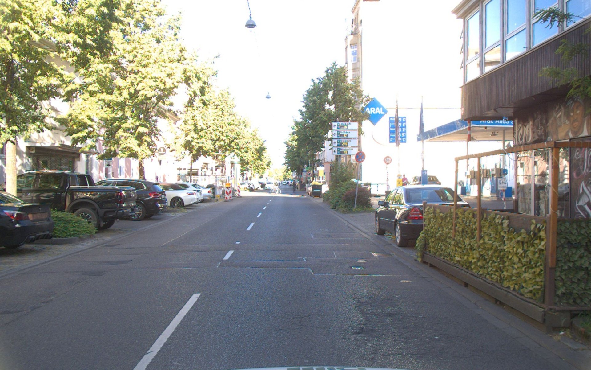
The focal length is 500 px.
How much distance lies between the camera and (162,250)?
1174 cm

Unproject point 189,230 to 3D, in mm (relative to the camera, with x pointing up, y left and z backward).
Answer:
(-1505, 3633, -16325)

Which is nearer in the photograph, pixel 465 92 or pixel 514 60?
pixel 514 60

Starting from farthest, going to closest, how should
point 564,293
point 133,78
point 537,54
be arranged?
point 133,78
point 537,54
point 564,293

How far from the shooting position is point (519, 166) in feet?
53.3

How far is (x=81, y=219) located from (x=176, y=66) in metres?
9.88

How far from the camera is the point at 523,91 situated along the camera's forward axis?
13350 millimetres

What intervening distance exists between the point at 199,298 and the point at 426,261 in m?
4.93

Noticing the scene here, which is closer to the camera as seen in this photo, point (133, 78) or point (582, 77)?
point (582, 77)

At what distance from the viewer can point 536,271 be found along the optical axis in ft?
18.2

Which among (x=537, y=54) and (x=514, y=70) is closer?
(x=537, y=54)

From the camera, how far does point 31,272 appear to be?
903 cm

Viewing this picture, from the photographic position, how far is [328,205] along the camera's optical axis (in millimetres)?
31136

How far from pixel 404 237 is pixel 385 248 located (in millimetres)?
523

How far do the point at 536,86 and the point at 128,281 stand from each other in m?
10.6

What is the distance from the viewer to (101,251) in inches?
465

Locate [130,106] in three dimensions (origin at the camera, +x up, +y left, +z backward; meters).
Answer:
(3.96, 9.42, -27.51)

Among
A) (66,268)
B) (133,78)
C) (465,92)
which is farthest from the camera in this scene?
(133,78)

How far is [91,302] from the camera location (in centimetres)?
651

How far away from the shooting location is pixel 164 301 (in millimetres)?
6557

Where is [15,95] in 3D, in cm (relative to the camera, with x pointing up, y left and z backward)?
(227, 781, -1364)

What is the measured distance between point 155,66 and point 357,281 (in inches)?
778

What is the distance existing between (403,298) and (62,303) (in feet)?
14.9
